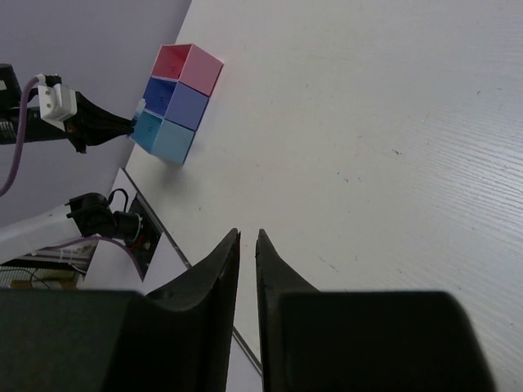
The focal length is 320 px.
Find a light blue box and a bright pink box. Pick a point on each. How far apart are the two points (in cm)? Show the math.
Light blue box: pixel (162, 138), depth ~ 61.8 cm
Bright pink box: pixel (188, 64), depth ~ 59.5 cm
Gap in the image plane ~ 14.4 cm
Depth gap = 61.8 - 59.5 = 2.3 cm
Straight-line distance = sqrt(gap in the image plane**2 + depth gap**2) = sqrt(14.4**2 + 2.3**2) = 14.6 cm
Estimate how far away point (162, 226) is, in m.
0.673
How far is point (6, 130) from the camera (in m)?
0.493
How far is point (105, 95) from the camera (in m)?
0.857
